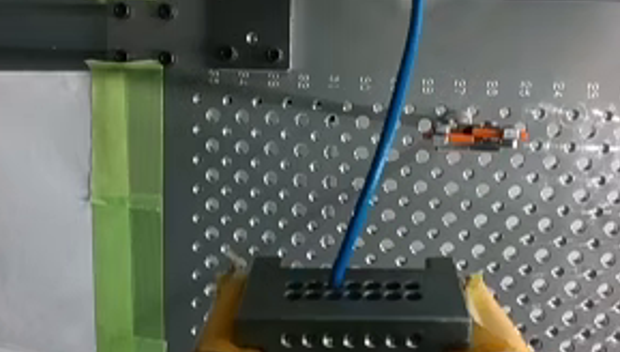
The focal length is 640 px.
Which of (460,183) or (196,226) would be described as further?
(196,226)

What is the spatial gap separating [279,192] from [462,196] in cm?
12.0

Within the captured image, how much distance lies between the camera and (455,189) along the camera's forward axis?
1.363 feet

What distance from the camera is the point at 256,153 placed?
432 mm

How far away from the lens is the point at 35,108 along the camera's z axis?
0.457m

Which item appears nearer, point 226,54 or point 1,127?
point 226,54

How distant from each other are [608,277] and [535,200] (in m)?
0.068

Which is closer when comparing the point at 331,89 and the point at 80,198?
the point at 331,89

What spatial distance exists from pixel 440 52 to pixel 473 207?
0.329ft

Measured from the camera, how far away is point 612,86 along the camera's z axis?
39.1cm

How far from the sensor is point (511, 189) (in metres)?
0.410

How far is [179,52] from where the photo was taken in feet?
1.424

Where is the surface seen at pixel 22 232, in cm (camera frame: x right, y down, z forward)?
(-20.3, 4.1, 46.9)

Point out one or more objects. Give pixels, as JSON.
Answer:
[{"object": "cable", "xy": [391, 114]}, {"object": "orange-tipped clip", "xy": [475, 132]}, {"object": "connector", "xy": [352, 303]}]

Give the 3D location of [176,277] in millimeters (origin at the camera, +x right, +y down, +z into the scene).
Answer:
(-92, 71, 451)

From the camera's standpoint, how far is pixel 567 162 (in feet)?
1.310

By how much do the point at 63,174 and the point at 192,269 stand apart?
0.362 feet

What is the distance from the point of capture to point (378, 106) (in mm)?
418
